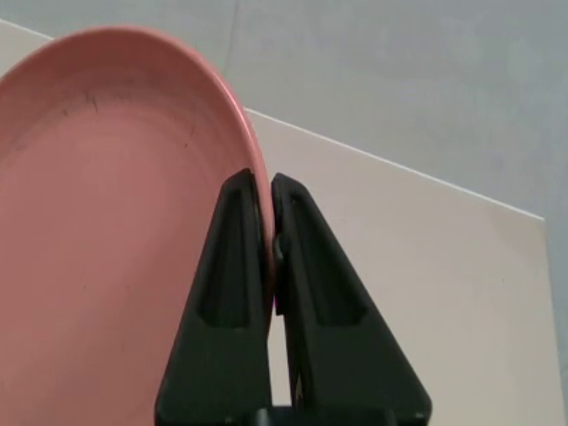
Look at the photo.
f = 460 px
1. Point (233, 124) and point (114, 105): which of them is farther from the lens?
Point (114, 105) is further away.
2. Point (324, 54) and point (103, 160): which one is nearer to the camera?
Point (103, 160).
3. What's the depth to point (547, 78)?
Maybe 69.2 centimeters.
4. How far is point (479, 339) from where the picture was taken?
It's roughly 49.7 centimeters from the lens.
